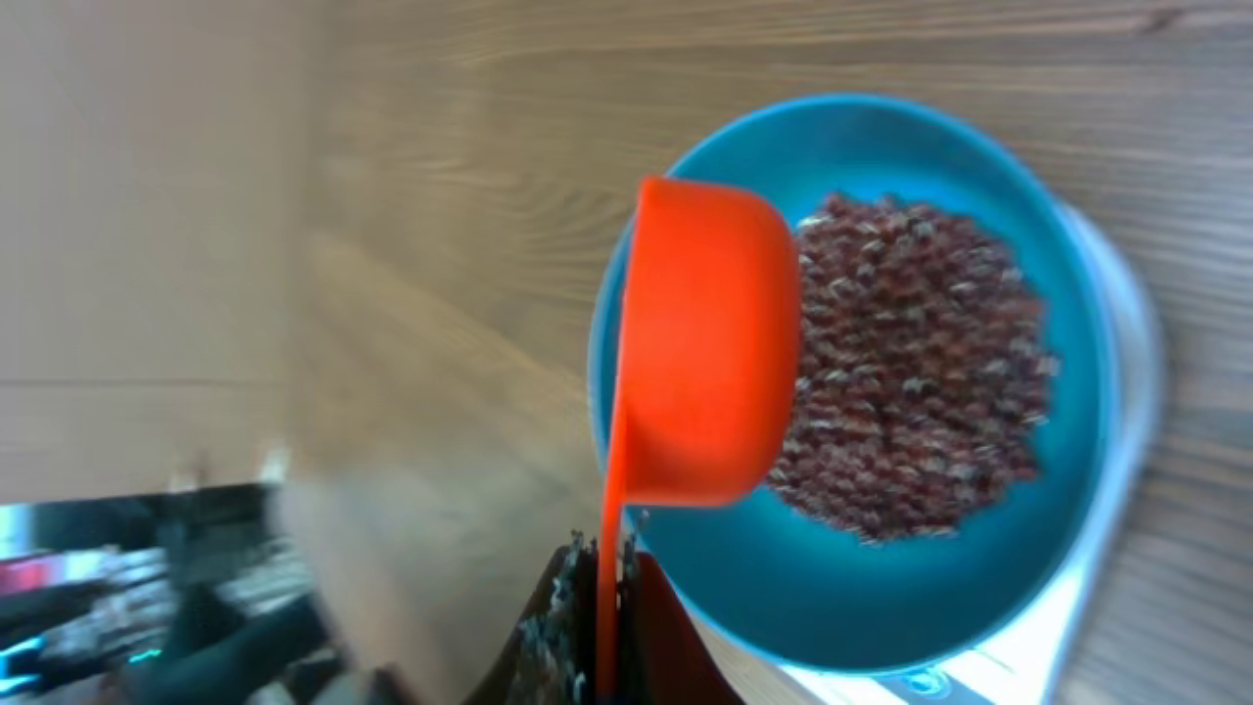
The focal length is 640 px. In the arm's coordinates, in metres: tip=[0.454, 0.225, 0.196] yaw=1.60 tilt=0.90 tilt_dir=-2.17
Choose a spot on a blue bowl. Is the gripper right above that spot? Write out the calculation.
Blue bowl: pixel (842, 606)
Where the gripper would land: (966, 480)
Gap right in the picture ≈ -0.030 m
Gap up in the picture ≈ -0.041 m
Picture right, in the arm's axes = (cos(yaw), sin(yaw)) = (cos(1.60), sin(1.60)) = (-0.029, 1.000)
Picture up, in the arm's axes = (-sin(yaw), cos(yaw)) = (-1.000, -0.029)
Move = gap right × picture right + gap up × picture up = -0.030 × (-0.029, 1.000) + (-0.041) × (-1.000, -0.029) = (0.042, -0.029) m
New position = tip + move = (0.454, 0.225) + (0.042, -0.029) = (0.496, 0.196) m
Length of the move = √(0.042² + (-0.029)²) = 0.051 m
Lined up (within 0.02 m)? 0.051 ≥ 0.02, so no
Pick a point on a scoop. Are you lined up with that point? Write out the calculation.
Scoop: pixel (711, 292)
Where the gripper would land: (966, 480)
Gap right in the picture ≈ 0.008 m, after correcting for the viewing angle (in raw pixels, the point is left of the landing spot)
Gap up in the picture ≈ 0.045 m
Picture right, in the arm's axes = (cos(yaw), sin(yaw)) = (cos(1.60), sin(1.60)) = (-0.029, 1.000)
Picture up, in the arm's axes = (-sin(yaw), cos(yaw)) = (-1.000, -0.029)
Move = gap right × picture right + gap up × picture up = 0.008 × (-0.029, 1.000) + 0.045 × (-1.000, -0.029) = (-0.045, 0.007) m
New position = tip + move = (0.454, 0.225) + (-0.045, 0.007) = (0.409, 0.232) m
Length of the move = √((-0.045)² + 0.007²) = 0.046 m
Lined up (within 0.02 m)? 0.046 ≥ 0.02, so no
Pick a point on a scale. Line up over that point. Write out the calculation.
Scale: pixel (1007, 668)
Where the gripper would land: (966, 480)
Gap right in the picture ≈ 0.004 m
Gap up in the picture ≈ -0.065 m
Picture right, in the arm's axes = (cos(yaw), sin(yaw)) = (cos(1.60), sin(1.60)) = (-0.029, 1.000)
Picture up, in the arm's axes = (-sin(yaw), cos(yaw)) = (-1.000, -0.029)
Move = gap right × picture right + gap up × picture up = 0.004 × (-0.029, 1.000) + (-0.065) × (-1.000, -0.029) = (0.065, 0.006) m
New position = tip + move = (0.454, 0.225) + (0.065, 0.006) = (0.519, 0.231) m
Length of the move = √(0.065² + 0.006²) = 0.065 m
Lined up already (within 0.02 m)? 0.065 ≥ 0.02, so no
